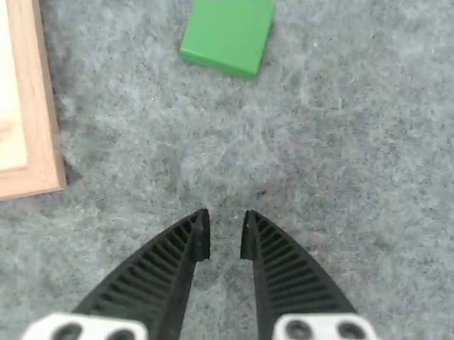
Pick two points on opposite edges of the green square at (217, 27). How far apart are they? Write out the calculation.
Physical span ≈ 3.6 cm
Edge pixels: (188, 19), (266, 41)
Apparent span = √((266 − 188)² + (41 − 19)²) = 81 px
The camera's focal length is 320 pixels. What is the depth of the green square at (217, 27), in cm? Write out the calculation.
Distance from the camera = focal length × physical span / apparent span = 320 × 3.6 / 81 = 14.2 cm
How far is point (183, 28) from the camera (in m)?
0.150
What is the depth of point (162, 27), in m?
0.149
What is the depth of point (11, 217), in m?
0.131
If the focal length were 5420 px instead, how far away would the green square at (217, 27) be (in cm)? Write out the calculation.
Distance from the camera = focal length × physical span / apparent span = 5420 × 3.6 / 81 = 240.9 cm
